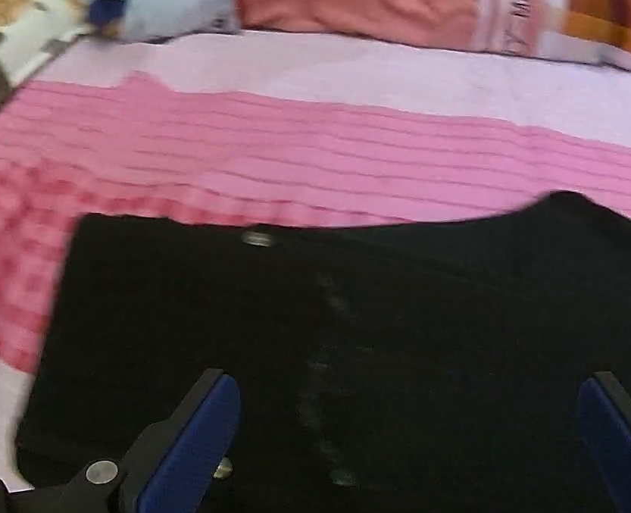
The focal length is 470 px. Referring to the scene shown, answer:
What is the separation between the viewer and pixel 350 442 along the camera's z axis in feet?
0.613

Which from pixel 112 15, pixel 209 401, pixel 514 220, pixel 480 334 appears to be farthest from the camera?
pixel 112 15

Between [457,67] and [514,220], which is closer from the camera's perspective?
[514,220]

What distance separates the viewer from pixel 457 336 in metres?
0.216

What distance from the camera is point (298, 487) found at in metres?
0.176

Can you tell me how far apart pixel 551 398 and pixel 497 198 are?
0.157m

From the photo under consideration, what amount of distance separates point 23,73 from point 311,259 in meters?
0.450

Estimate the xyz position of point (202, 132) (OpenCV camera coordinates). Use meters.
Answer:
(-0.096, -0.101, 0.370)

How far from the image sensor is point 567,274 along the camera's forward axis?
23.4 centimetres

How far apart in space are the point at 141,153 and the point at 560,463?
1.179 feet

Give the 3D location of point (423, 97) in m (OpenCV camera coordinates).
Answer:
(0.095, -0.145, 0.397)

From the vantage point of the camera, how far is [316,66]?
43.7 centimetres

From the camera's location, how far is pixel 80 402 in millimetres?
183

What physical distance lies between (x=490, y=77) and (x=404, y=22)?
4.59 inches

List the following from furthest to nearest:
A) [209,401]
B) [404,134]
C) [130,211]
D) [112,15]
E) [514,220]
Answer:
1. [112,15]
2. [404,134]
3. [130,211]
4. [514,220]
5. [209,401]

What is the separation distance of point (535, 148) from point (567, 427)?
0.801 feet

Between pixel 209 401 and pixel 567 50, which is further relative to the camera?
pixel 567 50

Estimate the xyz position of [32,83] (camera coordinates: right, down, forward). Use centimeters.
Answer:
(-33.7, -18.9, 43.9)

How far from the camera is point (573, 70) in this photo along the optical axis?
1.464 feet

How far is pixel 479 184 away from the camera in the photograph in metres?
0.315

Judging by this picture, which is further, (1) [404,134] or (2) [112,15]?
(2) [112,15]

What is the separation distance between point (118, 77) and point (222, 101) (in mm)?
144

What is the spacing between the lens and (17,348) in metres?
0.242
